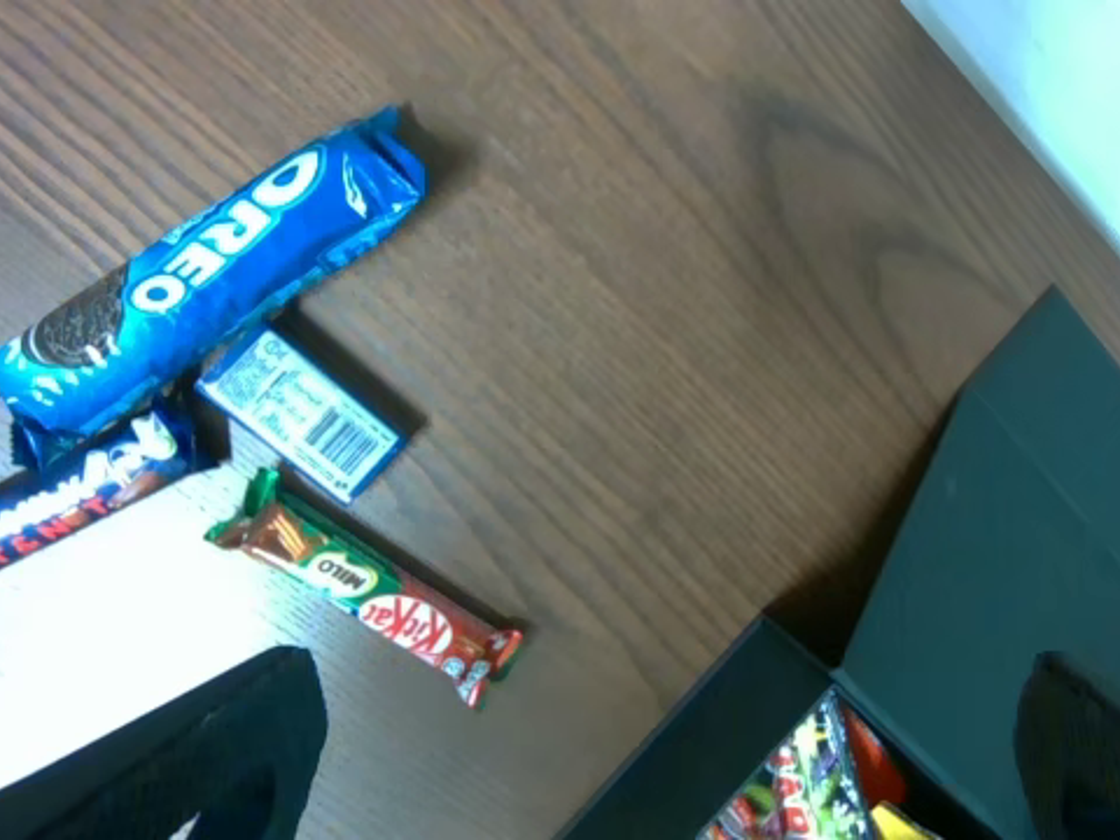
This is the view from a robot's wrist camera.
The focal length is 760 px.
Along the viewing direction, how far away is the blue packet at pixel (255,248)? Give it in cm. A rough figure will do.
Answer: Approx. 29 centimetres.
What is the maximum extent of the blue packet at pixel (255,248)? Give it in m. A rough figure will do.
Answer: Approx. 0.17 metres.
